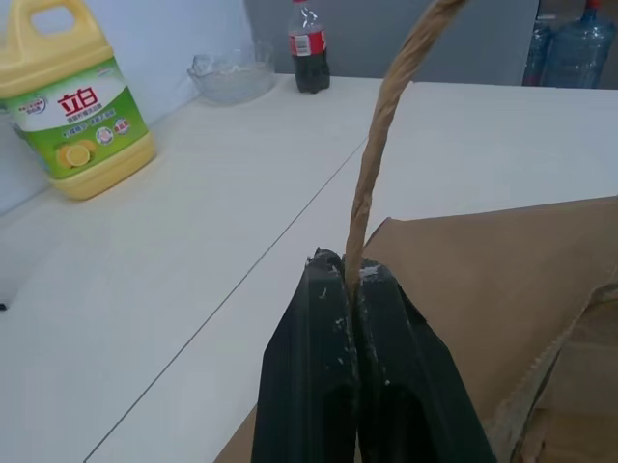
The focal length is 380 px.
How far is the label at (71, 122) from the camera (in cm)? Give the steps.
Actual size ~ 13.4 cm
Endpoints: (28, 143), (130, 94)
Apparent size = sqrt((130 - 28)**2 + (143 - 94)**2) = 113 px
Depth = focal length * actual size / apparent size = 380 * 13.4 / 113 = 45.1 cm
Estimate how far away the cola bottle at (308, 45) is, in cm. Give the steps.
Actual size ~ 5.8 cm
Endpoints: (290, 48), (325, 43)
Apparent size = sqrt((325 - 290)**2 + (48 - 43)**2) = 35 px
Depth = focal length * actual size / apparent size = 380 * 5.8 / 35 = 63.0 cm
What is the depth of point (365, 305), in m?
0.07
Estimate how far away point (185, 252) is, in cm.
39.2
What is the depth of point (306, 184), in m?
0.45
